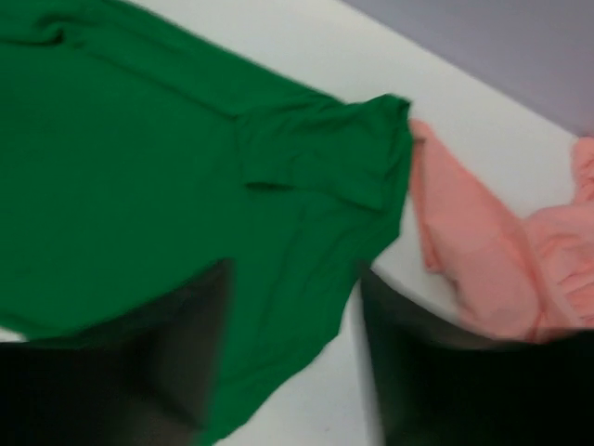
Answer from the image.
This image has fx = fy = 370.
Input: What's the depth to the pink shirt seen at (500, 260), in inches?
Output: Approx. 15.4 inches.
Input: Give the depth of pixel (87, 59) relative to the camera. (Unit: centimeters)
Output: Approx. 37.8 centimeters.
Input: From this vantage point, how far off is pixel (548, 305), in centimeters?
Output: Approx. 38.6 centimeters.
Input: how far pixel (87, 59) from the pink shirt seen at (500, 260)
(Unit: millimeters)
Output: Approx. 486 millimeters.
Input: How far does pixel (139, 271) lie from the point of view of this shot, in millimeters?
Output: Approx. 358 millimeters.
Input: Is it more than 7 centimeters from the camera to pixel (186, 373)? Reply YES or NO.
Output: YES.
